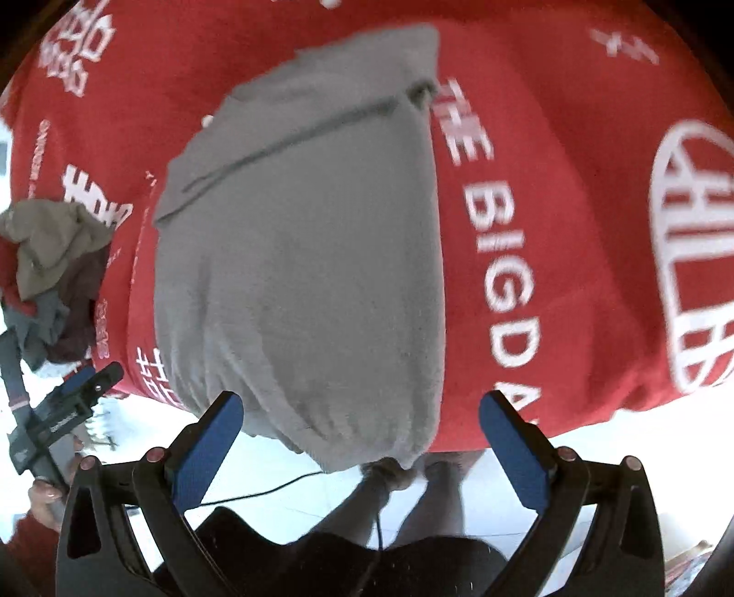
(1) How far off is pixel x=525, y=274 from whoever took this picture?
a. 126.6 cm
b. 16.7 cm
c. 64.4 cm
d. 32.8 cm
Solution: b
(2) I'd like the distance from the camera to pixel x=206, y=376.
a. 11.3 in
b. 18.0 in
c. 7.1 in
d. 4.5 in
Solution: a
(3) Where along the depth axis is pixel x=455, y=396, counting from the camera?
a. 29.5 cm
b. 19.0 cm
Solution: b
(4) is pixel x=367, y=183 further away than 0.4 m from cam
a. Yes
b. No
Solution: b
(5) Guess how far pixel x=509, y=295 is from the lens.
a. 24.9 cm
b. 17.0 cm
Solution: b
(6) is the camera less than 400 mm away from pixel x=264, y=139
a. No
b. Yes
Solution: b
